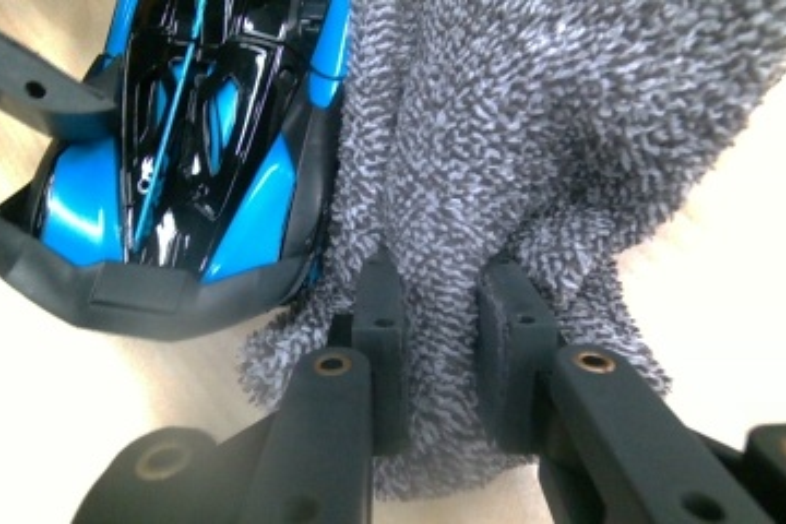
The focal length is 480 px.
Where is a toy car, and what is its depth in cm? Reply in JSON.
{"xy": [156, 236], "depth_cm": 9.6}
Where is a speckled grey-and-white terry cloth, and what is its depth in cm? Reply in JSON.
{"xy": [544, 114], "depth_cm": 7.3}
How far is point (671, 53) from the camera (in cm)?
6.7
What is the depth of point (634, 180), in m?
0.074
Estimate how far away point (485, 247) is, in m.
0.078
